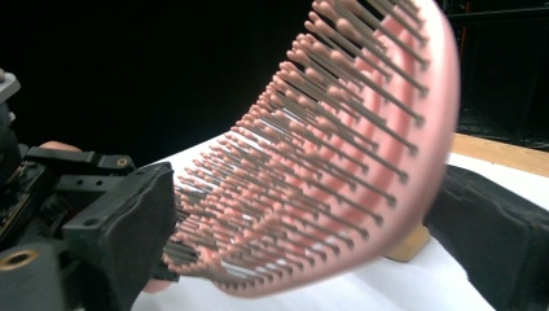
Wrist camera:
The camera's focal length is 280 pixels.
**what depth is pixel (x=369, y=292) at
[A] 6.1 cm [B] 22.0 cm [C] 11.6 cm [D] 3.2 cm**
B

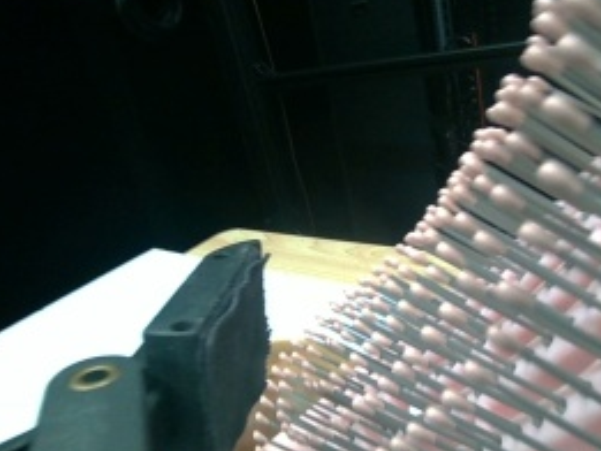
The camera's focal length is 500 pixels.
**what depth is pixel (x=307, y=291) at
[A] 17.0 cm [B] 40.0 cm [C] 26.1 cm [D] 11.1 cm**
B

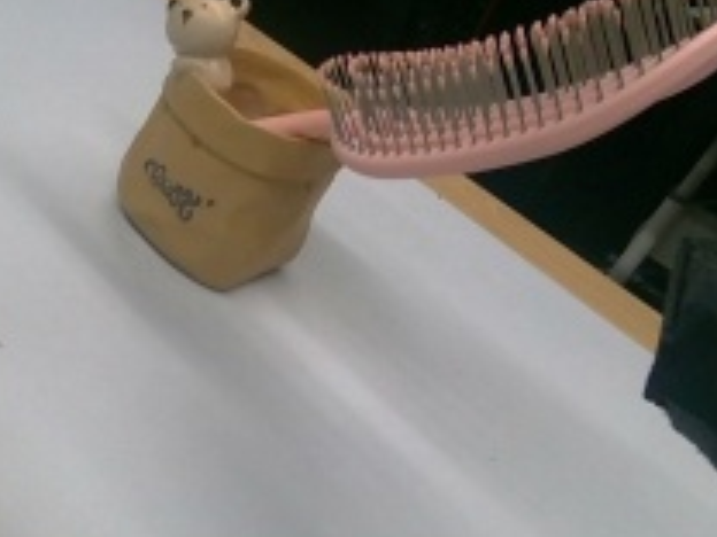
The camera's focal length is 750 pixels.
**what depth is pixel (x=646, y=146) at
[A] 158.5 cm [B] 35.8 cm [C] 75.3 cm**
A

